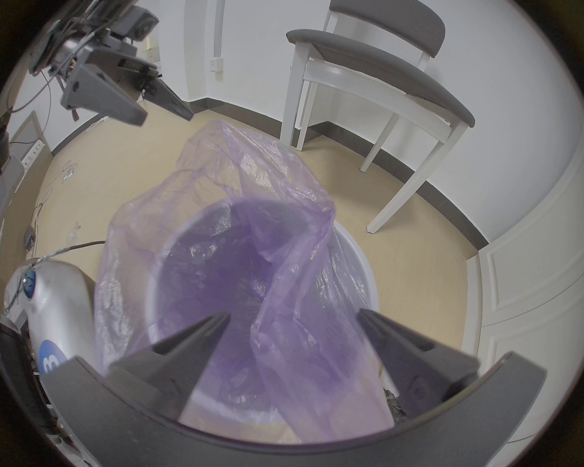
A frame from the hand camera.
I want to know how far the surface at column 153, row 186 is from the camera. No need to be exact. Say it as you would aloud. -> Forty-five centimetres.
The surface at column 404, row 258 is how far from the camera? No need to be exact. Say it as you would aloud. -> Forty-eight centimetres.
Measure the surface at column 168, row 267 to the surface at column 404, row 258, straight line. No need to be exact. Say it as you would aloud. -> Sixty-three centimetres.
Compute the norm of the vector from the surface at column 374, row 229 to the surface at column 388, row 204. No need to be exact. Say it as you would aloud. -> Ten centimetres.
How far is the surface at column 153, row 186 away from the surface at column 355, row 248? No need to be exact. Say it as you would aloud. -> Sixty-eight centimetres.
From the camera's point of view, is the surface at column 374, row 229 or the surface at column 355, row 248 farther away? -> The surface at column 374, row 229.
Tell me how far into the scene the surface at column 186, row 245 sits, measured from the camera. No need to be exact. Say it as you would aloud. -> Fifteen centimetres.
